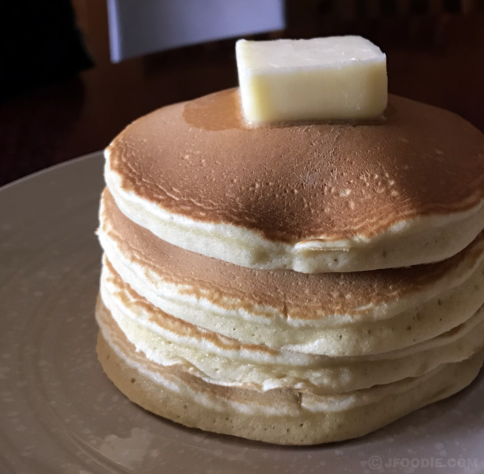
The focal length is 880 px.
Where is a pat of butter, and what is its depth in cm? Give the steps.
Position in the image: (312, 79)
Endpoints: (239, 79), (386, 79)
Size in the image = 386 - 239 = 147 px
True size ~ 3.7 cm
Depth = focal length * true size / size in the image = 880 * 3.7 / 147 = 22.1 cm
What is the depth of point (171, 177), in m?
0.216
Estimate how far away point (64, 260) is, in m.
0.280
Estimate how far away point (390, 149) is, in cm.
21.6
